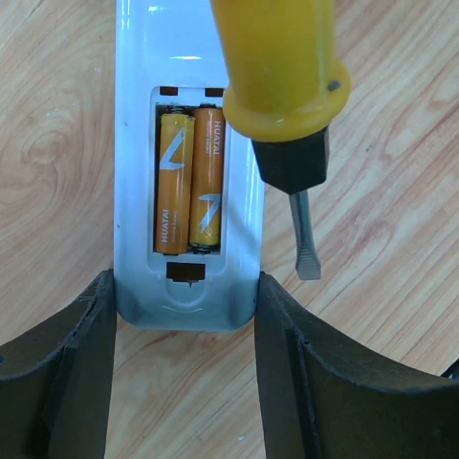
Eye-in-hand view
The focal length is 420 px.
<question>Seen from the reverse side of a transparent slide of this photo, which side of the screwdriver handle seen at (276, 67) is the remote seen at (162, 48) on: right or left?</question>
<answer>right</answer>
<question>If the remote seen at (162, 48) stays put and the screwdriver handle seen at (276, 67) is nudged sideways toward it, is the screwdriver handle seen at (276, 67) nudged right or left?</question>
<answer>left</answer>
